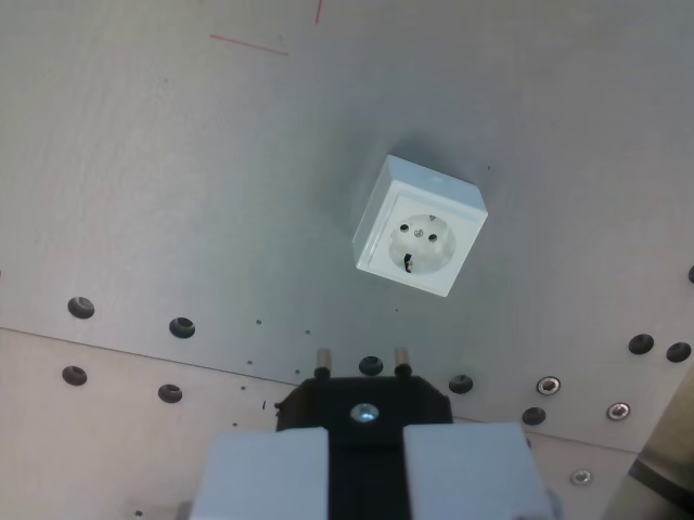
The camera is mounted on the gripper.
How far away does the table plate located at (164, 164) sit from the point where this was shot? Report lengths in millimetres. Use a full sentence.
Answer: Relative to the camera, the table plate located at (164, 164) sits at a depth of 417 mm.
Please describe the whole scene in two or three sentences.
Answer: A white electrical socket in a box-shaped housing stands on a grey metal surface marked with holes, screws and two short red lines. At the bottom edge, a black part with two metal pins is positioned between two blurry white gripper fingers. A thin seam crosses the lower part of the metal surface.
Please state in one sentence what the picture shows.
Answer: The picture shows a white power socket on a metal work surface, with a black two-pinned part between white gripper fingers in the foreground.
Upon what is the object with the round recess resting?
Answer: The white socket is resting on the grey metal surface.
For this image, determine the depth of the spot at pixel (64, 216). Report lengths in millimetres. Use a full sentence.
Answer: The camera sees the spot at pixel (64, 216) at a depth of 433 mm.
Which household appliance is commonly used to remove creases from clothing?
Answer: A clothes iron.
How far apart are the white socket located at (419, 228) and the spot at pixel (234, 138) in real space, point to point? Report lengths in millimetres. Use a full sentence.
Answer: Going straight from the white socket located at (419, 228) to the spot at pixel (234, 138) covers 128 mm.
